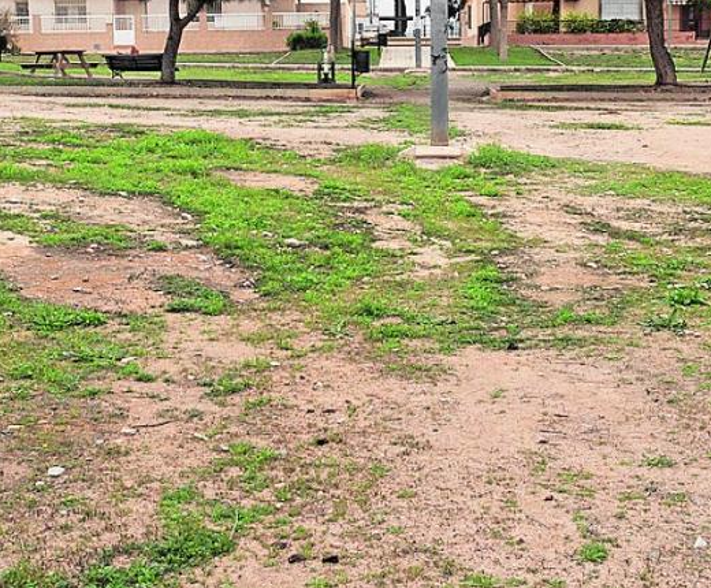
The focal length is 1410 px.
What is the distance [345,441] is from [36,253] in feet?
15.9

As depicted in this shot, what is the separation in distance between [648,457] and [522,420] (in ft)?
2.38

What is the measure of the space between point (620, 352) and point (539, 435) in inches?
62.9

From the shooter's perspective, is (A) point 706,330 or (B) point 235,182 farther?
(B) point 235,182

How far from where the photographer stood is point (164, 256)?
1036cm

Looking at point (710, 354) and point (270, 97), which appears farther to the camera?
point (270, 97)

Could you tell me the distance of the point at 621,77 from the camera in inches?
1690

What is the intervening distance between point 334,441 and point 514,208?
721 centimetres

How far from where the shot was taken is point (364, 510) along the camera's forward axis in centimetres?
526

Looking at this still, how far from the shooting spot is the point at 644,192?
46.3ft

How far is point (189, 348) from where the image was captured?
25.2ft

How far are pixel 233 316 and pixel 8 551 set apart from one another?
3758 millimetres

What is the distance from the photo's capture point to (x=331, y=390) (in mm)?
6888

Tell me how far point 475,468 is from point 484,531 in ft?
2.29

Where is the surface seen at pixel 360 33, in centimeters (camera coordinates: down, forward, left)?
(-1280, 6900, -24)

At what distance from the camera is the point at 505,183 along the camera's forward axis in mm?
14768

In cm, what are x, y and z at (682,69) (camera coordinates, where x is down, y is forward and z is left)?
(-765, 4767, -1113)

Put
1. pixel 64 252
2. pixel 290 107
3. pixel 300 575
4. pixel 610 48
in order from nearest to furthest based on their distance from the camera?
pixel 300 575 → pixel 64 252 → pixel 290 107 → pixel 610 48

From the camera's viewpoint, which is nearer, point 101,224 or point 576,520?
point 576,520

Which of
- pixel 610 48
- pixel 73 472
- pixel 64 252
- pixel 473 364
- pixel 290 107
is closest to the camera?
pixel 73 472

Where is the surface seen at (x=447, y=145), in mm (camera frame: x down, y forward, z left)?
(-1884, 17844, -1171)

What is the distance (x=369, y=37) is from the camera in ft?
205

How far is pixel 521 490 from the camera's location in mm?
5444
